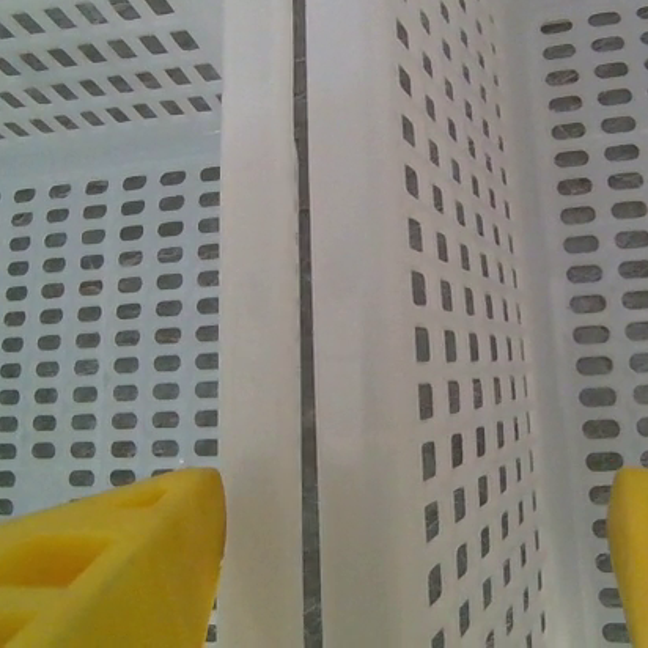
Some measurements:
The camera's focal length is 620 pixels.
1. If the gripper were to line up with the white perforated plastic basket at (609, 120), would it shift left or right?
Right
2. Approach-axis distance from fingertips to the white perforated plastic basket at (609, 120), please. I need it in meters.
0.133 meters
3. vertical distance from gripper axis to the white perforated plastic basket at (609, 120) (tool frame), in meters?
Up by 0.027 meters
